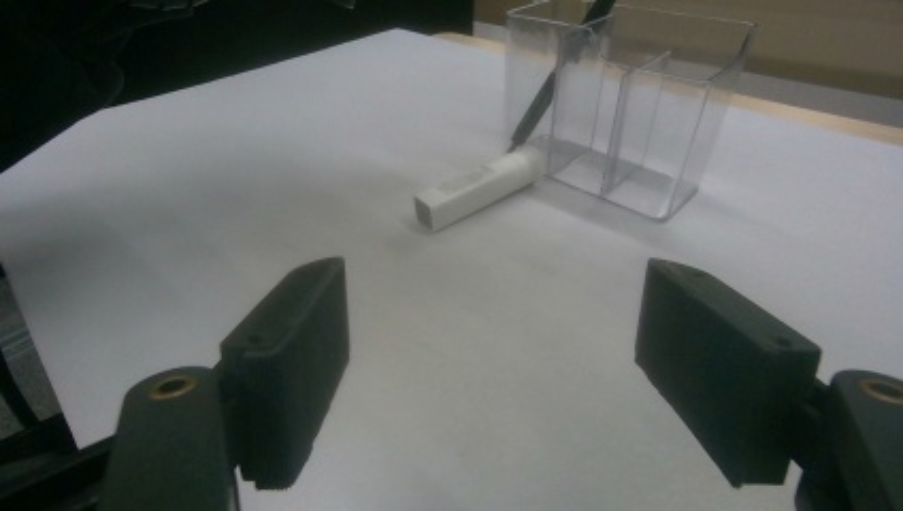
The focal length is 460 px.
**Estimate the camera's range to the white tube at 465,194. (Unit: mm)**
278 millimeters

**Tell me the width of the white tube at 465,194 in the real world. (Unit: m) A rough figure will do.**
0.02 meters

